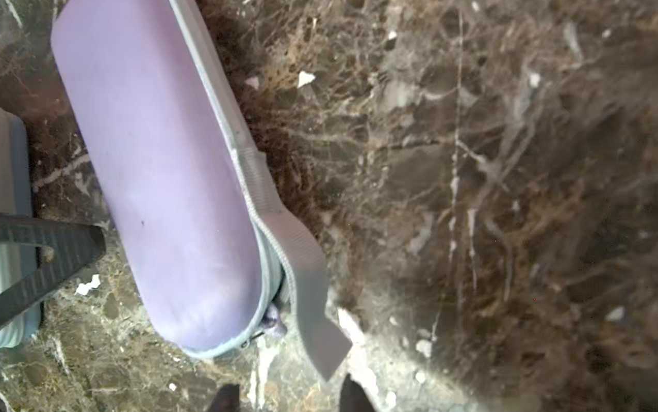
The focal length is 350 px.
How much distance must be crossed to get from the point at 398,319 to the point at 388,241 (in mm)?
28

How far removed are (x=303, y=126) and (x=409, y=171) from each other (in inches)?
1.92

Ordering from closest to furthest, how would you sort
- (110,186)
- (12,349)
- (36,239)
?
(36,239), (110,186), (12,349)

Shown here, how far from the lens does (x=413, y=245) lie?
0.446 ft

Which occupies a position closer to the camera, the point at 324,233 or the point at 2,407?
the point at 324,233

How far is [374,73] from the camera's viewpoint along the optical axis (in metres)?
0.140

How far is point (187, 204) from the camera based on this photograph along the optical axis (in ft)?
0.423

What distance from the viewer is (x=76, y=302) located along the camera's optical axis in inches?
9.09

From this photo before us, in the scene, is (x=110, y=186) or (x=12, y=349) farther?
(x=12, y=349)

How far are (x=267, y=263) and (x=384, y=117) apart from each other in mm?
69

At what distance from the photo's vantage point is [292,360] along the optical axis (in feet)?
0.522

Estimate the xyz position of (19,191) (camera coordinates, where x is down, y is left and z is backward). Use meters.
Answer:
(-0.011, 0.238, -0.237)

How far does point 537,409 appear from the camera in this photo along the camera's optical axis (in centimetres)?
12.3

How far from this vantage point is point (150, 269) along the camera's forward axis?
0.467 ft

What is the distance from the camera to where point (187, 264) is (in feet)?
0.428

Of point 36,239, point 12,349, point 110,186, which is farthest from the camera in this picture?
point 12,349

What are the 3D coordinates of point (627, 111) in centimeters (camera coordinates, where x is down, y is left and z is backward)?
(-2.6, -8.4, -11.1)

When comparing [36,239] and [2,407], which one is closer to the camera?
[36,239]

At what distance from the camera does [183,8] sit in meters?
0.139

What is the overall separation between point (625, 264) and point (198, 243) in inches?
5.32

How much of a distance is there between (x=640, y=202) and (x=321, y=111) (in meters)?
0.106

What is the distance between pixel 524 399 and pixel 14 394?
389 mm

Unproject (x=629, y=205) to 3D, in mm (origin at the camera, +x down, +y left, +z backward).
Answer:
(0, -85, -112)
